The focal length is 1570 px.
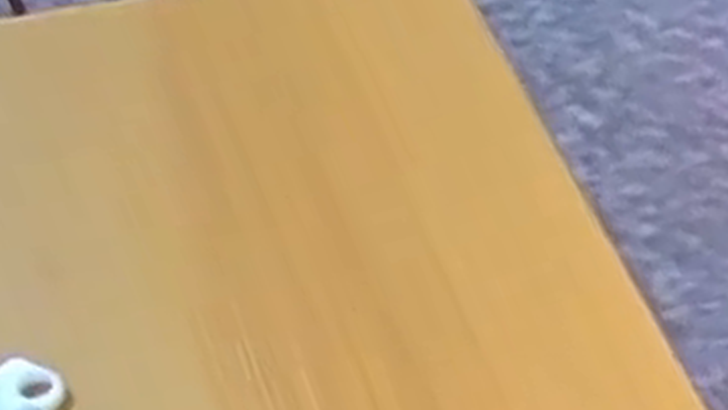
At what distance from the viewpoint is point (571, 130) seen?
3.748 feet

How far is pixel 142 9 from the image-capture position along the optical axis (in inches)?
12.82

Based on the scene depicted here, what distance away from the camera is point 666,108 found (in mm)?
1165

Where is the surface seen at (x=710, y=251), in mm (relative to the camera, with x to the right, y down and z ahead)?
(230, 31, 1035)

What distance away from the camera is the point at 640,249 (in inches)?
40.96

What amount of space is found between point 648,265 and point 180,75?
28.40 inches

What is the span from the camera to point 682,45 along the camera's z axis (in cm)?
122.4

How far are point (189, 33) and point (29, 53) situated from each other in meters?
0.033

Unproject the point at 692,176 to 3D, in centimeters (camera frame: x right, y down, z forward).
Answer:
(23.1, -2.0, 110.1)

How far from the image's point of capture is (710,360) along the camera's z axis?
3.130 ft

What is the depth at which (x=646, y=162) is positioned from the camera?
111.3 centimetres

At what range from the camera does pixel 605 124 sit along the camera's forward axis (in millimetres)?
1165

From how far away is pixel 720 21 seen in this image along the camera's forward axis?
1.245 m

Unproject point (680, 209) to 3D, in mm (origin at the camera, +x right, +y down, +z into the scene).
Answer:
(217, 3, 1072)
